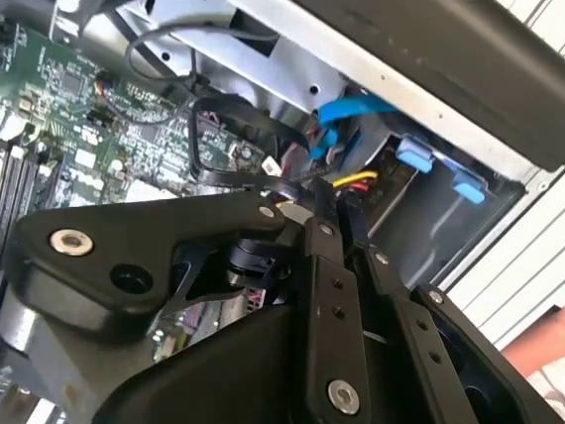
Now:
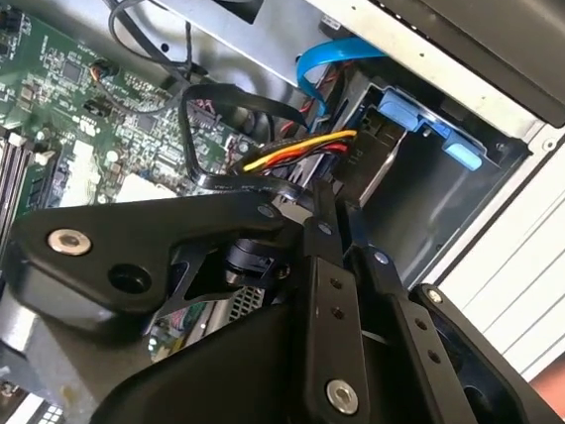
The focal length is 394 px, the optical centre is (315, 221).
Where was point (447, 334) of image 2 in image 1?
on the gripper
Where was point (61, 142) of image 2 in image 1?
[63, 150]
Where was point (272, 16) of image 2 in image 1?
[287, 52]
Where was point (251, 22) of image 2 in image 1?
[267, 55]
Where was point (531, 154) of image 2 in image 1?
[527, 192]
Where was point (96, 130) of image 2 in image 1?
[98, 139]
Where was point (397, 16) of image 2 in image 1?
[417, 82]
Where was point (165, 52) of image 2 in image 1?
[166, 61]
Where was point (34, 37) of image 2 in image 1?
[30, 48]
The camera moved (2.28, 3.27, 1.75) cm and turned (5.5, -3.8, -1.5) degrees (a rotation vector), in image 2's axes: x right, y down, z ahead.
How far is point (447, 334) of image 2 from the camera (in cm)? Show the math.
In image 1: it moves with the camera, so can't triangulate
Depth by eye ~ 10.7 cm
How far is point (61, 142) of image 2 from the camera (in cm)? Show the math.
In image 1: (63, 150)
Lens distortion: small
Without the rotation = (63, 150) rotated by (-5.5, 3.8, 1.5) degrees = (103, 185)
Disparity in y = 185 - 142 = 43 px
Pixels from centre = 185 - 221 = -36 px
Depth = (focal length * move down - pixels from centre * move ahead) / disparity = (394 * 3.27 - (-36) * 1.75) / 43 = (1288.38 - (-63)) / 43 = 1351.38 / 43 = 31.4 cm
